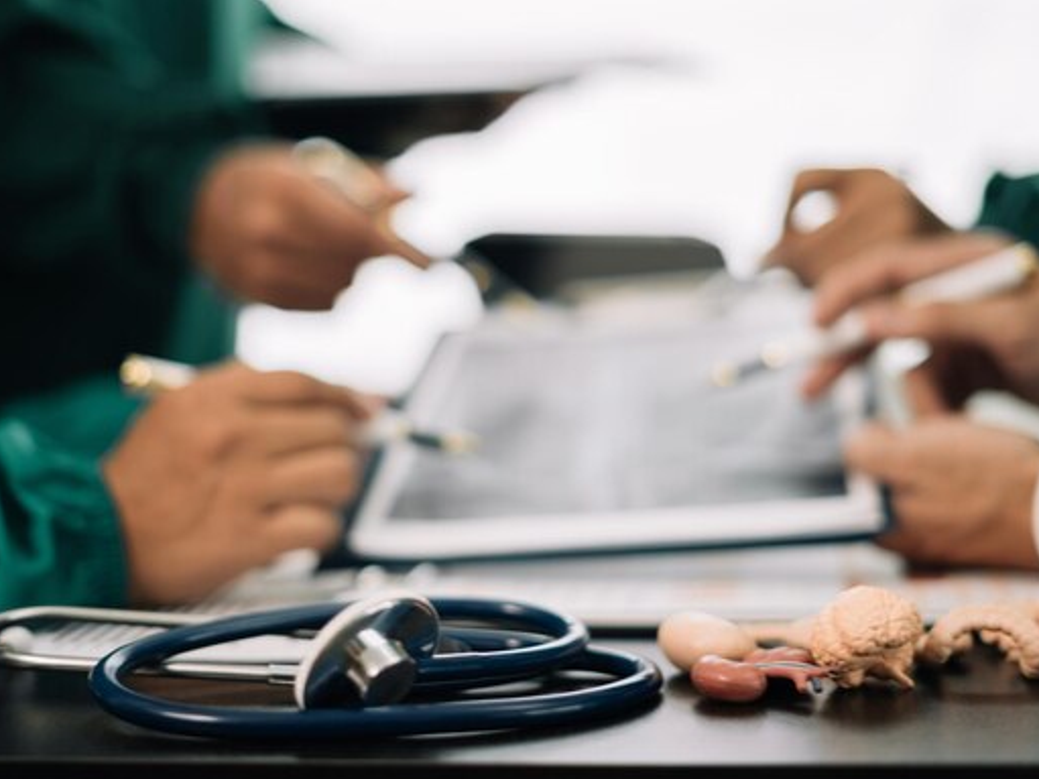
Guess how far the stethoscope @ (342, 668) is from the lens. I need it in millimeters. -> 761 millimeters.
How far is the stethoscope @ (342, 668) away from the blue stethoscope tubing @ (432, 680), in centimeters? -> They're about 5.0 centimeters apart.
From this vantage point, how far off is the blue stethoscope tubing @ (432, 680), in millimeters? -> Depth: 795 millimeters.
